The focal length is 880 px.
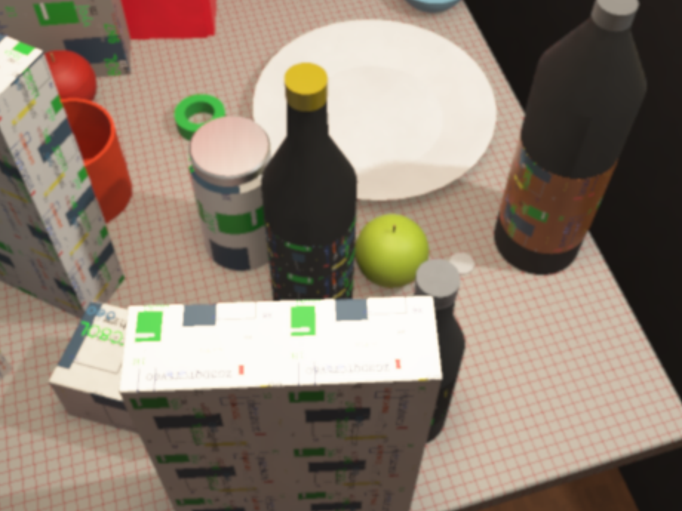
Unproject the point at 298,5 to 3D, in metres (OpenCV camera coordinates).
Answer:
(-0.052, -0.308, 1.074)

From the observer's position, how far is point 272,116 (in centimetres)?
95.1

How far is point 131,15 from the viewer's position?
1.005 m

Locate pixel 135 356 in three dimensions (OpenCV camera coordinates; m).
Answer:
(-0.117, 0.057, 0.511)

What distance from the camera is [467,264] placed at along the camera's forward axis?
0.868 m

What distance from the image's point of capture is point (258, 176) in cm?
75.8

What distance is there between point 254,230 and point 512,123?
13.43 inches

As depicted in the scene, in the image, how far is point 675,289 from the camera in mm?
1198

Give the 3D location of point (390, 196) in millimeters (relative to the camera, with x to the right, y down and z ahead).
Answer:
(50, -60, 886)

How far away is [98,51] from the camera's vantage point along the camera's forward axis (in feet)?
3.179

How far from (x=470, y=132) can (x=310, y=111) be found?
0.380 metres

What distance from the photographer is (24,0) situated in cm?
90.0

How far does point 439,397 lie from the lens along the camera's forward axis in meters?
0.689

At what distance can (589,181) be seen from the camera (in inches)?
29.07
